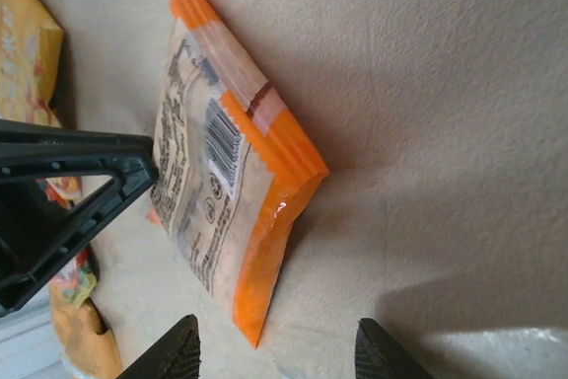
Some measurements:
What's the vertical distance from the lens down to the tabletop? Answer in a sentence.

The camera is 68 mm above the tabletop.

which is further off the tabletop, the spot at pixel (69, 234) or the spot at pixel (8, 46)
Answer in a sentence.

The one that's higher is the spot at pixel (69, 234).

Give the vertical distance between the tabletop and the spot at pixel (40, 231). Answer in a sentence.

Measured up from the tabletop, the spot at pixel (40, 231) is at 50 mm.

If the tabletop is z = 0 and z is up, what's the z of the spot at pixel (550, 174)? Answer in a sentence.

Relative to the tabletop, the height of the spot at pixel (550, 174) is 0 mm.

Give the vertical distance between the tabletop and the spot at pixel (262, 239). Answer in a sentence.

Relative to the tabletop, the height of the spot at pixel (262, 239) is 15 mm.

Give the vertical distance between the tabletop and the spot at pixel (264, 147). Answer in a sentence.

Relative to the tabletop, the height of the spot at pixel (264, 147) is 16 mm.

